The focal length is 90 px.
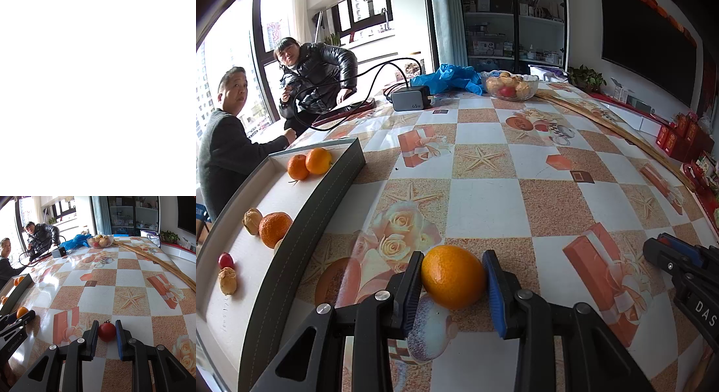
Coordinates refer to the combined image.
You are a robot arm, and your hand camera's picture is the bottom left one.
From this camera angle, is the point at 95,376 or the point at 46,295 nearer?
the point at 95,376

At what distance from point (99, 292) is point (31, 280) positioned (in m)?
0.273

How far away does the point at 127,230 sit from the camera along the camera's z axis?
1401 millimetres

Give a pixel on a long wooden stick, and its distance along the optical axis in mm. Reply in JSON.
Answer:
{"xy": [163, 264], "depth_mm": 199}

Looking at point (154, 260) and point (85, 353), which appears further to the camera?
point (154, 260)

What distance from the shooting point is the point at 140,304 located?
0.140 m

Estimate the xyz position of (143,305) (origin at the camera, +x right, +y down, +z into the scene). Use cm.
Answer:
(7.3, 1.9, 13.7)

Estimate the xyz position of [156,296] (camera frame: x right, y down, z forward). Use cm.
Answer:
(10.6, 0.4, 14.4)

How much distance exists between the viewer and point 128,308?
14.0 cm

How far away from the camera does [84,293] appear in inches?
7.06

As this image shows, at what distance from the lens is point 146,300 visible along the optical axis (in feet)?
0.469

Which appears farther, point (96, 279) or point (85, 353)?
point (96, 279)

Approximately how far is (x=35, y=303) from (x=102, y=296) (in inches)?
6.37

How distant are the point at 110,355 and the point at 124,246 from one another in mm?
375

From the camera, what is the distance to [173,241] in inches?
47.00

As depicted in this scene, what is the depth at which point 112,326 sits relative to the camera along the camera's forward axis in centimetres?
10.3

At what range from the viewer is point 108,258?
10.80 inches

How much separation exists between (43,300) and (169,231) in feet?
7.280

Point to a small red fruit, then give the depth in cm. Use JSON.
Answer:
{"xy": [106, 332], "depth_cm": 9.9}
